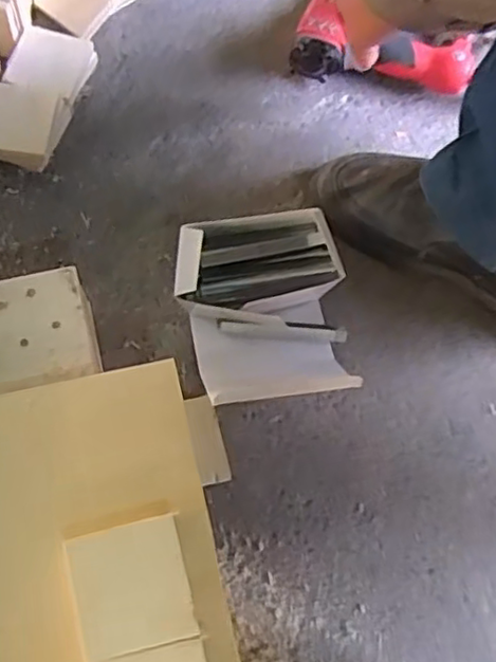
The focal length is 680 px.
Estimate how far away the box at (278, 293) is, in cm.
59.9
